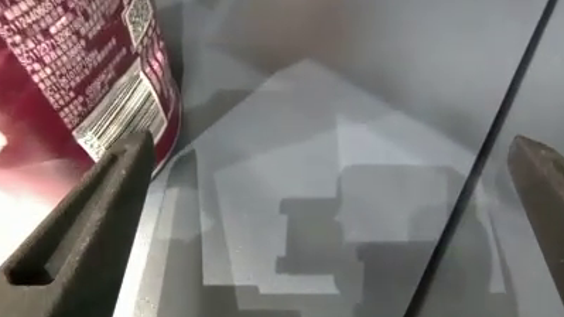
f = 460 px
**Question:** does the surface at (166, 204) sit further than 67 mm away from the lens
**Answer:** Yes

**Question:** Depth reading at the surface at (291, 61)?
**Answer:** Approximately 189 mm

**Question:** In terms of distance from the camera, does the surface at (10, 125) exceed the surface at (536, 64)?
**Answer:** No

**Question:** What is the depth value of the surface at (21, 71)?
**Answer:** Approximately 91 mm

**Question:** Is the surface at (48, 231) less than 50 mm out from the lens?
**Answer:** No

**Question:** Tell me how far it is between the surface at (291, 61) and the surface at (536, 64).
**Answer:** Approximately 107 mm

